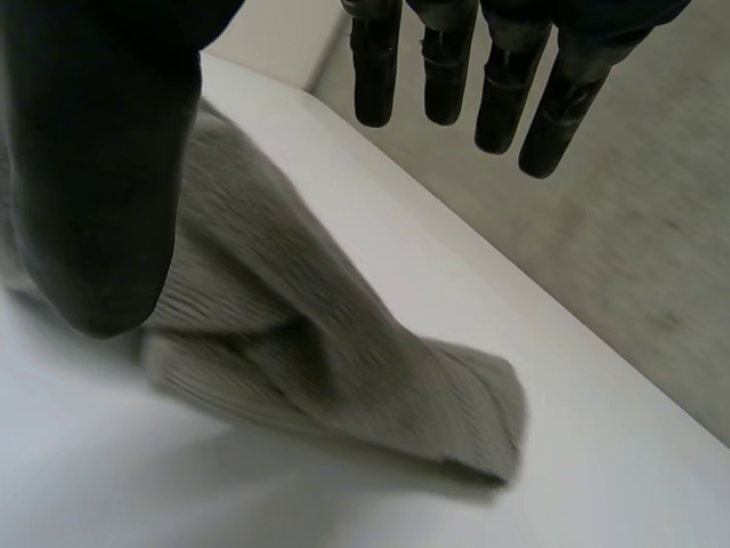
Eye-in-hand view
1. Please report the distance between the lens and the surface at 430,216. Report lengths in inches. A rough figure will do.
Around 26 inches.
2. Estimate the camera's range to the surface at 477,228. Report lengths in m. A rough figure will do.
Somewhere near 0.72 meters.
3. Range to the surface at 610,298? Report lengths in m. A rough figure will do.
Depth: 0.60 meters.
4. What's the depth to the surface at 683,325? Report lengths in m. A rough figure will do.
Maybe 0.55 meters.
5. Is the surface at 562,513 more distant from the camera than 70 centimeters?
no
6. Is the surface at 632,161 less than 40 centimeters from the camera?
no
